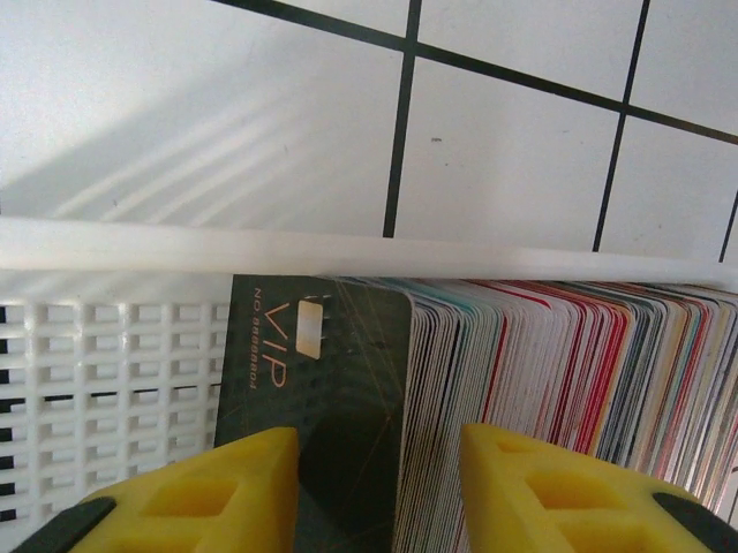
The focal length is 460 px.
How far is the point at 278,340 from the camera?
9.9 centimetres

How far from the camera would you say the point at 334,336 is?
8.5 centimetres

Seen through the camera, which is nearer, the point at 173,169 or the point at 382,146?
the point at 173,169

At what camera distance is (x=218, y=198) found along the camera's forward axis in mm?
118

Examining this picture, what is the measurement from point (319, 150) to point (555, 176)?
93 mm

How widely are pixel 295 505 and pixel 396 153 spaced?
0.10 metres

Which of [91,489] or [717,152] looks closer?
[91,489]

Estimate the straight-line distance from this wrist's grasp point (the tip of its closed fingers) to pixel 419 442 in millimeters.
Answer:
12

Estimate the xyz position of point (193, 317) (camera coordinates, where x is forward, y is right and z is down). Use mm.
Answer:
(120, -46, 9)

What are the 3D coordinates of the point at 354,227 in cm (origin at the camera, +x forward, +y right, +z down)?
(13.7, -0.4, -1.6)

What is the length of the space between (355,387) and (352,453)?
0.01 metres

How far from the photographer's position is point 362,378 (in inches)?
3.21

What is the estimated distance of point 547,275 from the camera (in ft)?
0.40

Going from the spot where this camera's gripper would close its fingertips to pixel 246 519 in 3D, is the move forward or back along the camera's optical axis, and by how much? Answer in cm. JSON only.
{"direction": "back", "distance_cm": 3.3}

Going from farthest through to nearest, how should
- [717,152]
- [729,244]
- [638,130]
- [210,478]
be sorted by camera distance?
[729,244] > [717,152] > [638,130] > [210,478]

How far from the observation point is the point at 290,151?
123 millimetres

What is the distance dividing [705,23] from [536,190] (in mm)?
109

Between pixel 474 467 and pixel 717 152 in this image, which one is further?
pixel 717 152

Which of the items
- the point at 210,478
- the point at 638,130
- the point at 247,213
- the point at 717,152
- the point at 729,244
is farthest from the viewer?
the point at 729,244

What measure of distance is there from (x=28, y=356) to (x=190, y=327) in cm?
3.6

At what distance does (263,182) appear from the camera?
12.2cm

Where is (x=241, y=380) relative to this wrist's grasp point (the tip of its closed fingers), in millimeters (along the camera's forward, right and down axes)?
(20, -34, -10)

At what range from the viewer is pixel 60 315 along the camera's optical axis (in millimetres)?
106

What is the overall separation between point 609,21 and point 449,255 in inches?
4.97

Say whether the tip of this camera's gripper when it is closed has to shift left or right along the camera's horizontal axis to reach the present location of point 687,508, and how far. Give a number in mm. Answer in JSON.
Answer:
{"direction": "right", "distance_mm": 39}

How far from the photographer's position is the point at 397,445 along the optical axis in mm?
82

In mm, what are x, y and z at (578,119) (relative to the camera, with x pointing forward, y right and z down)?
(168, 78, -60)
